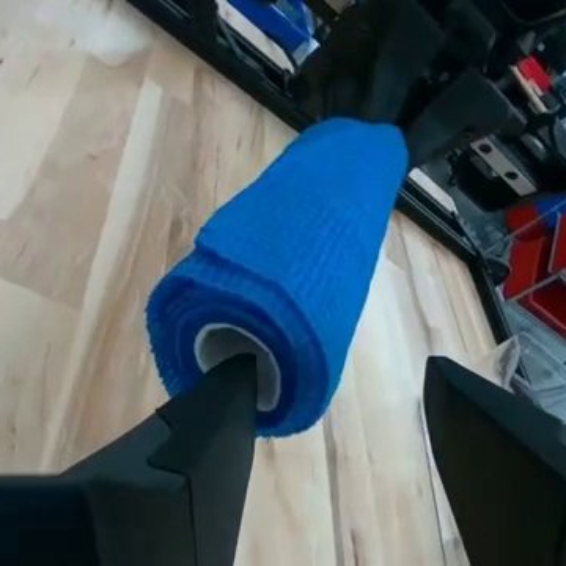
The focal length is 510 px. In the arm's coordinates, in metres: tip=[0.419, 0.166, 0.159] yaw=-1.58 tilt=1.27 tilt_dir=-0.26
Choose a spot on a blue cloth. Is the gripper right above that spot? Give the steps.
Blue cloth: at (271, 277)
Where the gripper would land: below the picture
Gap right in the picture ≈ -0.026 m
Gap up in the picture ≈ 0.006 m
Picture right, in the arm's axes = (cos(yaw), sin(yaw)) = (cos(-1.58), sin(-1.58)) = (-0.009, -1.000)
Picture up, in the arm's axes = (-sin(yaw), cos(yaw)) = (1.000, -0.009)
Move = gap right * picture right + gap up * picture up = -0.026 * (-0.009, -1.000) + 0.006 * (1.000, -0.009) = (0.006, 0.026) m
Goal = tip + move = (0.419, 0.166) + (0.006, 0.026) = (0.425, 0.192) m
Distance to move = sqrt(0.006^2 + 0.026^2) = 0.027 m
Lined up (within 0.02 m)? 0.027 >= 0.02, so no
